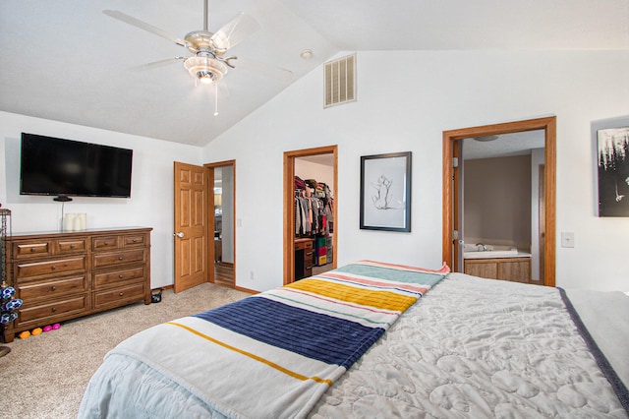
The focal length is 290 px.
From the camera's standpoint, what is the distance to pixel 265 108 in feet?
13.0

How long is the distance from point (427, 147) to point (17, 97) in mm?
3992

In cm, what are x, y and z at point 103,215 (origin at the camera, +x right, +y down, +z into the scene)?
(-271, 8, 369)

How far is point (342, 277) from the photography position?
1815mm

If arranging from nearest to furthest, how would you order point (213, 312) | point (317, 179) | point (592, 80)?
point (213, 312)
point (592, 80)
point (317, 179)

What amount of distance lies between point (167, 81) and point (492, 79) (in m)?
3.13

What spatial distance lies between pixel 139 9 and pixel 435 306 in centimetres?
291

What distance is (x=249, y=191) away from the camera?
13.7 feet

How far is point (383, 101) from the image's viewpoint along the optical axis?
9.89 ft

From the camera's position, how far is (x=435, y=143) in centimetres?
272

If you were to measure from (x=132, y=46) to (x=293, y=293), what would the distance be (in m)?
2.57

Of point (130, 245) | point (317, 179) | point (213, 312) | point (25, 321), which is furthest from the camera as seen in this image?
point (317, 179)

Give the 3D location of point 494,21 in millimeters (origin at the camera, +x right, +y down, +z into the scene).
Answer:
(1213, -1266, 1933)

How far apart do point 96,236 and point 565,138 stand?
451 centimetres

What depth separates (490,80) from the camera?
246cm

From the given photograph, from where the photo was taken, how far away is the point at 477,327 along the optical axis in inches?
43.9

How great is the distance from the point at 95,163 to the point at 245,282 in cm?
241

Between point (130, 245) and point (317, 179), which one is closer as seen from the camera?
point (130, 245)

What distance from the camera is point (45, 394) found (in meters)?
1.92

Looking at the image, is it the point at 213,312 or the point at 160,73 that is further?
the point at 160,73

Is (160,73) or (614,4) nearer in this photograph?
(614,4)

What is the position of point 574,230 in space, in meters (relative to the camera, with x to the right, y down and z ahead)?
(1.98, 0.16, 2.19)

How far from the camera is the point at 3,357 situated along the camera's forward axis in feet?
7.79
